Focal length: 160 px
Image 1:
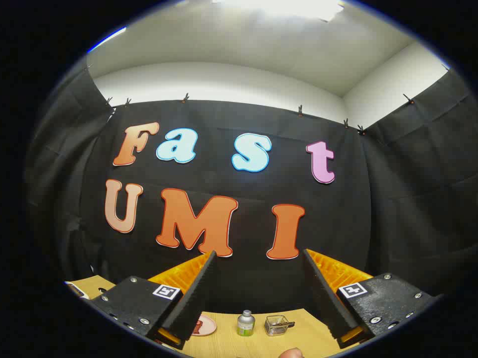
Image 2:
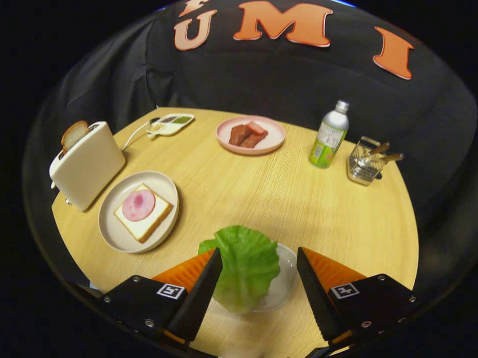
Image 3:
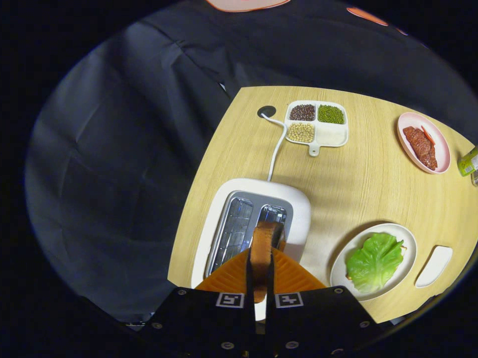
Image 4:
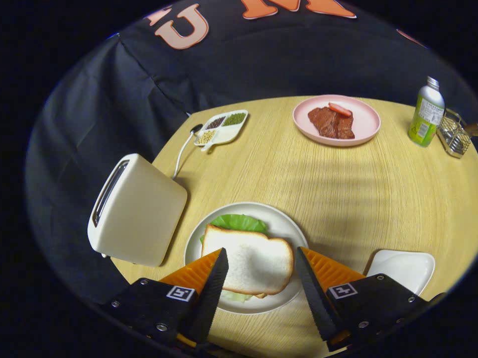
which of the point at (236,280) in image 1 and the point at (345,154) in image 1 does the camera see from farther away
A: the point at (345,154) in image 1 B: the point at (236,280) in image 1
A

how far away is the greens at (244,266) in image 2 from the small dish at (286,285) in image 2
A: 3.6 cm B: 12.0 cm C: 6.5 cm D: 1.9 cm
B

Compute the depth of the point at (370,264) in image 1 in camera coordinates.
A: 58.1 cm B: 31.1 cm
A

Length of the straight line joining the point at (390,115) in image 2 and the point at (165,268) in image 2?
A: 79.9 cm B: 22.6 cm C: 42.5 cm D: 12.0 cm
A

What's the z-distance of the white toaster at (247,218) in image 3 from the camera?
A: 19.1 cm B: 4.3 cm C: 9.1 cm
A

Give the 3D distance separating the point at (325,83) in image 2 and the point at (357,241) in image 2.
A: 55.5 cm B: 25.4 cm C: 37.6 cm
A

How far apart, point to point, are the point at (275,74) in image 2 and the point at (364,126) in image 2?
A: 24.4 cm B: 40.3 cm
B

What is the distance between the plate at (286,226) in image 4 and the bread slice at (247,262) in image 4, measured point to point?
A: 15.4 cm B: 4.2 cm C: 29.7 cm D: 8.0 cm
D

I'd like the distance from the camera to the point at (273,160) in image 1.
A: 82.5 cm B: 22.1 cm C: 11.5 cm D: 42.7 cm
A

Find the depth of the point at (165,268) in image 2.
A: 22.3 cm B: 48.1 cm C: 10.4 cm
A

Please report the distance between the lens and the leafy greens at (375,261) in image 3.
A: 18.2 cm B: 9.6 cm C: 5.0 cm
A

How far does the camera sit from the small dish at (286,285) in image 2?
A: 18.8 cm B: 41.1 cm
A

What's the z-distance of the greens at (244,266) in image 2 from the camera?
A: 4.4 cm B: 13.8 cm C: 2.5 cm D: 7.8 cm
B

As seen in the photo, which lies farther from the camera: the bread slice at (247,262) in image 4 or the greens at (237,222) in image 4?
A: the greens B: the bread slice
A

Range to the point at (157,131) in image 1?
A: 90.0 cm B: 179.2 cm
A

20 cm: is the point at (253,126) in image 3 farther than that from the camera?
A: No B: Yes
B

